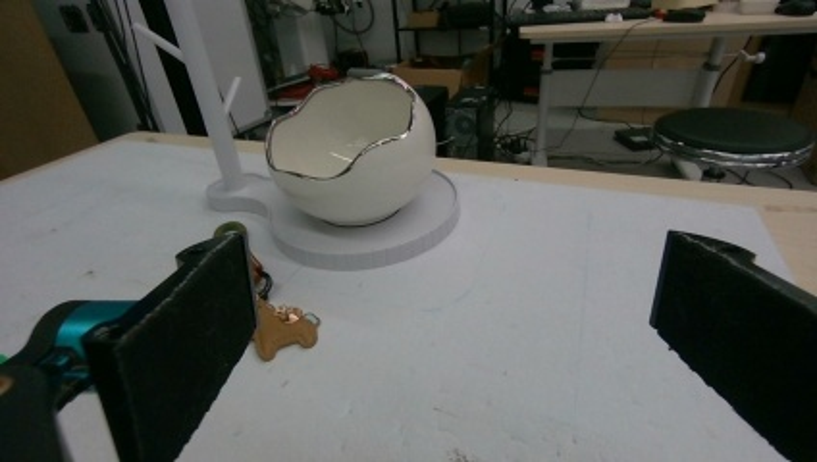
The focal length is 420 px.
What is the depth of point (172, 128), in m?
1.439
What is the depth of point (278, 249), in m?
0.343
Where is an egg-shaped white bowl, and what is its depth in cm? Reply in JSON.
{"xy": [353, 141], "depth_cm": 38.1}
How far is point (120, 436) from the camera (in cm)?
5.4
